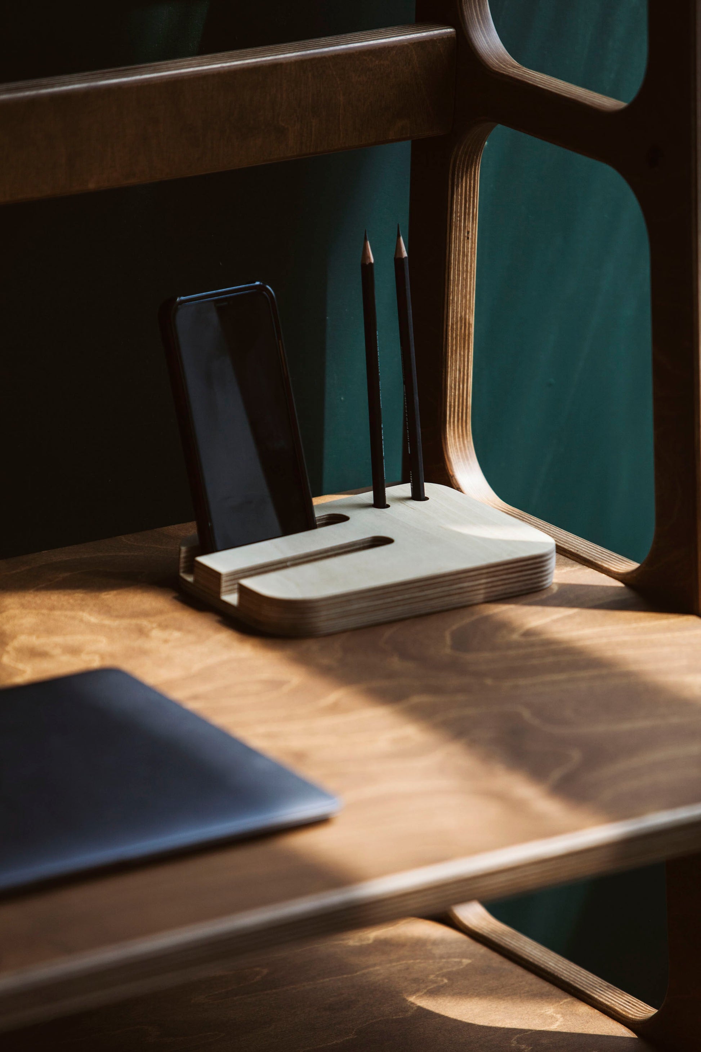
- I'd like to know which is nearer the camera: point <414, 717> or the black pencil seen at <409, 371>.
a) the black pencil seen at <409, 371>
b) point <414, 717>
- b)
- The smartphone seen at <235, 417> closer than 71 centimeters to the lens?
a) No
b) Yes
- a)
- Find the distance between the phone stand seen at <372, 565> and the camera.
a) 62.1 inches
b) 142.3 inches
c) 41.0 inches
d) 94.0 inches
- c)
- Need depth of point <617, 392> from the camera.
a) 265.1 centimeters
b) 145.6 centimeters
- b)
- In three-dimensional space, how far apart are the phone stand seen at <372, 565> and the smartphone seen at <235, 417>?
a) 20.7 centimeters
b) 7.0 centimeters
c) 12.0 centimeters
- c)
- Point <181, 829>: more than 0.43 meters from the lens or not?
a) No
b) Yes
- b)
